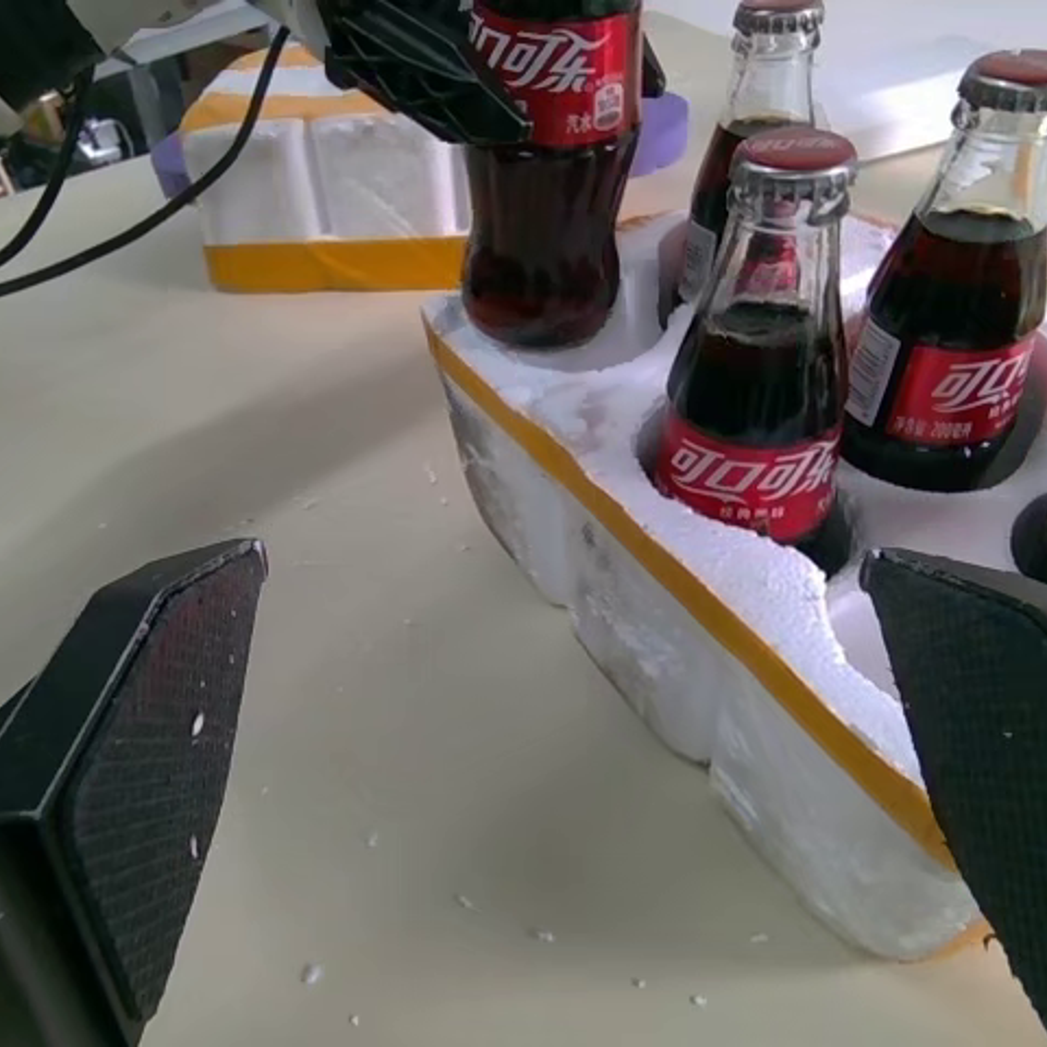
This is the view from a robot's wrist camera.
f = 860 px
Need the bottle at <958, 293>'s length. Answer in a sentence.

End to end, the bottle at <958, 293> spans about 4.5 inches.

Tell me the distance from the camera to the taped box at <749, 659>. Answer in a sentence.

The depth of the taped box at <749, 659> is 8.1 inches.

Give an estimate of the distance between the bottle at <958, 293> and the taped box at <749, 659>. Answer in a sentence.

The real-world distance between the bottle at <958, 293> and the taped box at <749, 659> is approximately 4.5 inches.

